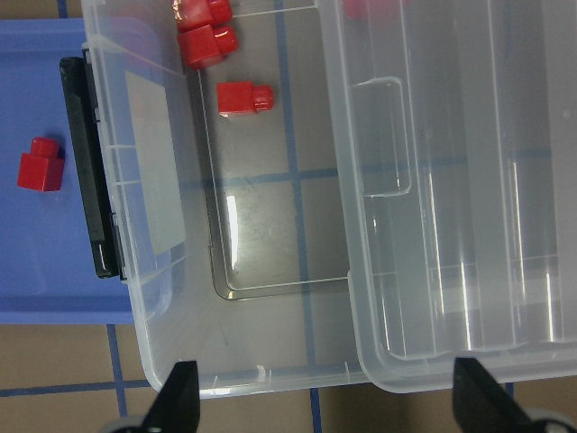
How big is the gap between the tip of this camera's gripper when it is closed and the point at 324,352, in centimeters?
36.0

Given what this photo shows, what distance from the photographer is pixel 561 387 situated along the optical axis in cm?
50.9

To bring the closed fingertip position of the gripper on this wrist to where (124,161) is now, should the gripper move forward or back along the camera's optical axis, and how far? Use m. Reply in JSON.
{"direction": "forward", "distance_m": 0.156}

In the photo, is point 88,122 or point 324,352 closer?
point 88,122

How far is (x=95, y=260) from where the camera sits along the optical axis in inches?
13.55

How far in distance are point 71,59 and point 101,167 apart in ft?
0.281

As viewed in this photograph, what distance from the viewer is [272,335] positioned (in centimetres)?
50.2

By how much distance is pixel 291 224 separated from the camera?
1.596 ft

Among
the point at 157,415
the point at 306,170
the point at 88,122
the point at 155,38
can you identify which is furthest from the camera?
the point at 306,170

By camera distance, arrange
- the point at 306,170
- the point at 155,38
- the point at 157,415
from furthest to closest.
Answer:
the point at 306,170 → the point at 155,38 → the point at 157,415

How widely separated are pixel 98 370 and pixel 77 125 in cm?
32.6

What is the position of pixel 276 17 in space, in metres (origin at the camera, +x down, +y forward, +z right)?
(-0.219, 0.456, -0.016)

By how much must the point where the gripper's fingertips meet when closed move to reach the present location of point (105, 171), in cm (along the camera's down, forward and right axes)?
(-9.3, 16.0, -15.5)

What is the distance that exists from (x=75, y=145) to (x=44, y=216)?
20.3 centimetres

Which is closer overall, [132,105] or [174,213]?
[132,105]

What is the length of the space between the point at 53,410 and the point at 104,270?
0.305 m

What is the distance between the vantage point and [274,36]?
458 millimetres

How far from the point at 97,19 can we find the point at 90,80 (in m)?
0.043

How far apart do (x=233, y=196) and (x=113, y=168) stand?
0.184 m

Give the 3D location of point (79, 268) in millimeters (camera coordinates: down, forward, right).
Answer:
(60, 497, -251)

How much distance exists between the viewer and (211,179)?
481 millimetres

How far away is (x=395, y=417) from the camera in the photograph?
517 mm

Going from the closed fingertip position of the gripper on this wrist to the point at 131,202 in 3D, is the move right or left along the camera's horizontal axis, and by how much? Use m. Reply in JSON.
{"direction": "left", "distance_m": 0.135}

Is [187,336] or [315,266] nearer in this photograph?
[187,336]

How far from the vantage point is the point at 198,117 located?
472mm

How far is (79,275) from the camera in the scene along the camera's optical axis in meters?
0.498

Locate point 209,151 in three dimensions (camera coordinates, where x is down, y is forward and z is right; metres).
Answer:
(-0.077, 0.477, -0.093)
